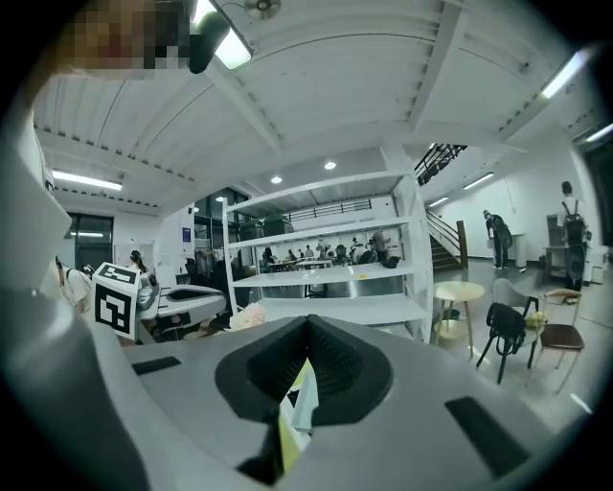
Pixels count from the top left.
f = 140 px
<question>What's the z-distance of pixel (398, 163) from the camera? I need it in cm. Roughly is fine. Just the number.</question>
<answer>146</answer>
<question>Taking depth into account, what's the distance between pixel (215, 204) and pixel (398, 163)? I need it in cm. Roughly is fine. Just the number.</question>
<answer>671</answer>
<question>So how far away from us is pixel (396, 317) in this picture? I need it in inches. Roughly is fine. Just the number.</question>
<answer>42</answer>
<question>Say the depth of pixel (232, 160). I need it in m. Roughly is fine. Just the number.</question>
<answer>2.02</answer>
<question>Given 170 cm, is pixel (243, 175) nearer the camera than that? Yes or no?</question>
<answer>no</answer>
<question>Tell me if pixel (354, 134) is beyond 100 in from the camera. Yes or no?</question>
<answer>no</answer>
